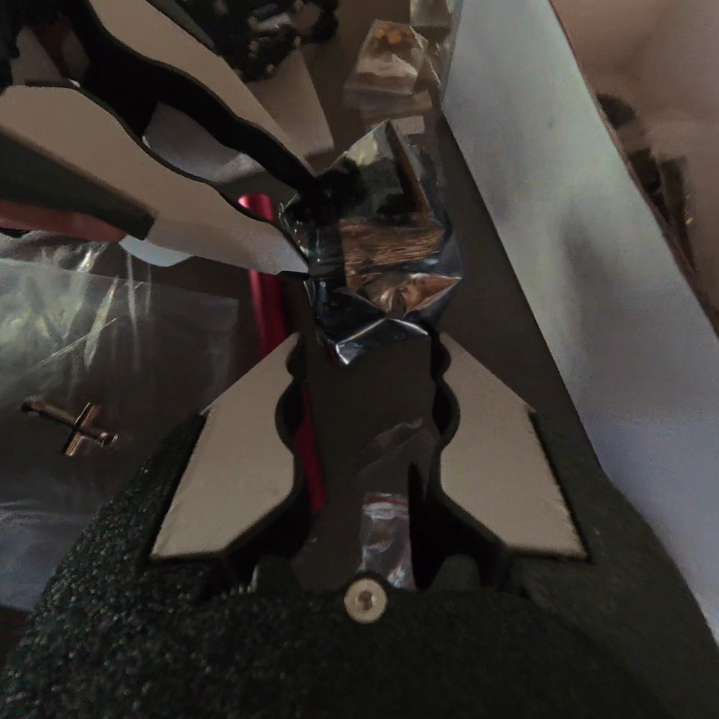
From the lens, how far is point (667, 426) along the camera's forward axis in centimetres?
12.4

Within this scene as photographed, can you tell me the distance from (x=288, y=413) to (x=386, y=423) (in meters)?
0.088

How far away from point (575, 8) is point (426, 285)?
14.8 centimetres

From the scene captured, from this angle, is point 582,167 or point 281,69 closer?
point 582,167

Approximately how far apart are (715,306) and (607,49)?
14.3cm

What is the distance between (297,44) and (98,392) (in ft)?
0.733

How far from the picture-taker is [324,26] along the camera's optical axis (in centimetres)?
22.4

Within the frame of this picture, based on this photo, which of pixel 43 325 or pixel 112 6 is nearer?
pixel 112 6

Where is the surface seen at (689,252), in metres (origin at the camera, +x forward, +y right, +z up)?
(0.146, 0.136, 0.043)

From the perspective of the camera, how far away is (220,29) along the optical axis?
0.184 metres

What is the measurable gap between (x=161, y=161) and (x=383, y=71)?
6.42 inches

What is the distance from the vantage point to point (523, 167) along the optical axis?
0.159 meters

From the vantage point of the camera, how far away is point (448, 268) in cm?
13.5

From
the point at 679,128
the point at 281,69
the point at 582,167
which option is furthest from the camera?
the point at 281,69

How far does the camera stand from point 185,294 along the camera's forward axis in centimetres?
19.9

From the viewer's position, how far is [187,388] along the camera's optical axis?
0.188m

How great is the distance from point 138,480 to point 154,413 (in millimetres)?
126

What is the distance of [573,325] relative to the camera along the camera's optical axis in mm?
158

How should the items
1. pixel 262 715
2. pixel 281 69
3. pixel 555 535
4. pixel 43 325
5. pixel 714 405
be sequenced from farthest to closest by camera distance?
pixel 281 69
pixel 43 325
pixel 714 405
pixel 555 535
pixel 262 715

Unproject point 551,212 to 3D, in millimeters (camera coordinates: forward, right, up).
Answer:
(150, 80, 61)

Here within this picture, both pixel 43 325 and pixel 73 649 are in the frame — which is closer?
pixel 73 649

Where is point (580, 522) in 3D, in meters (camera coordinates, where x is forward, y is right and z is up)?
(0.064, 0.041, -0.030)

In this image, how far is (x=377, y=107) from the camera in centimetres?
21.7
